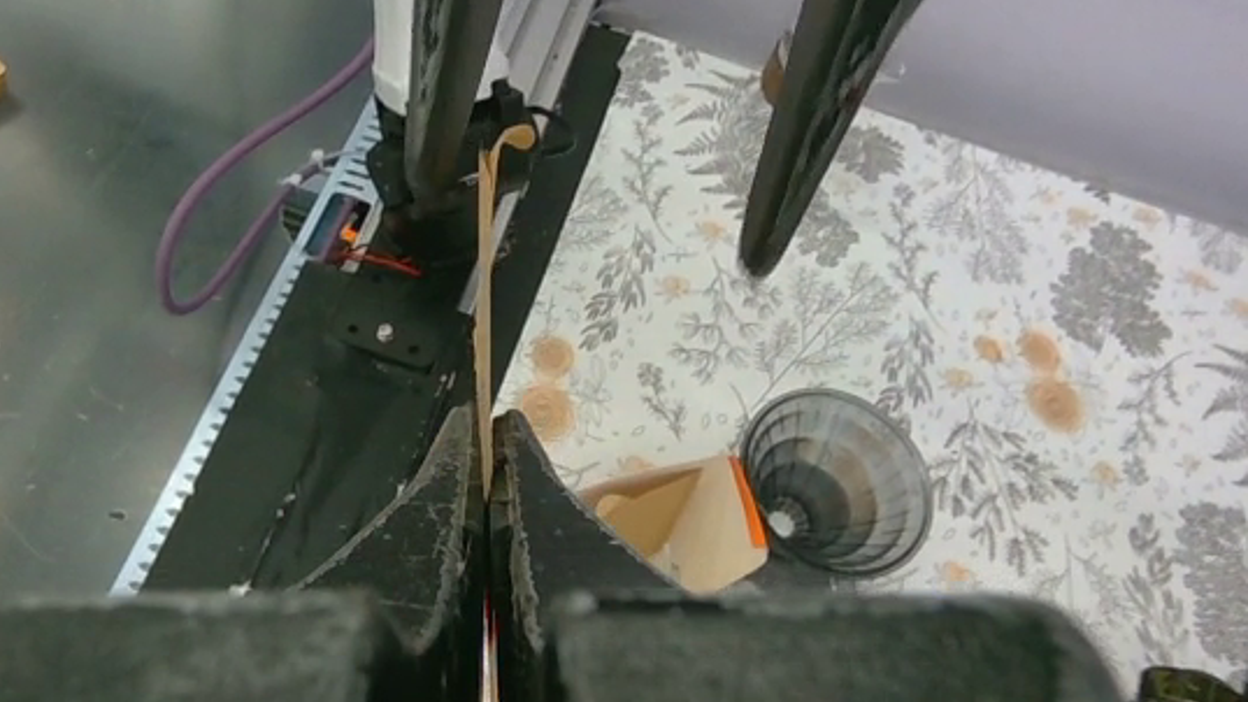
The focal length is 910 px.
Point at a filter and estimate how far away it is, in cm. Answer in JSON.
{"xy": [842, 493], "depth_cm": 52.7}
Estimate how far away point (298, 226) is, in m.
0.61
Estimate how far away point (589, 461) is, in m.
0.56
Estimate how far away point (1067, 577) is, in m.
0.56
